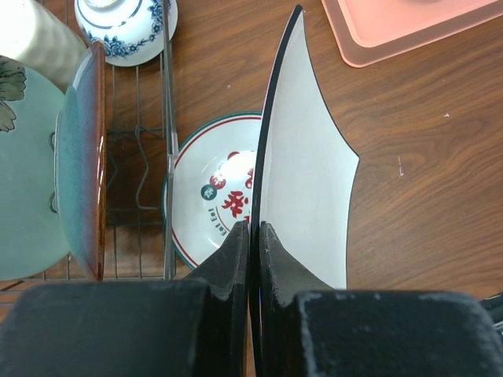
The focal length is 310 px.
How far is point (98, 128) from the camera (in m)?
0.189
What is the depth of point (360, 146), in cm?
36.6
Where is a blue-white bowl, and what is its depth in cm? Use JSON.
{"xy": [128, 27], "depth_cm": 32.6}
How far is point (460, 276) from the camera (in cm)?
34.9
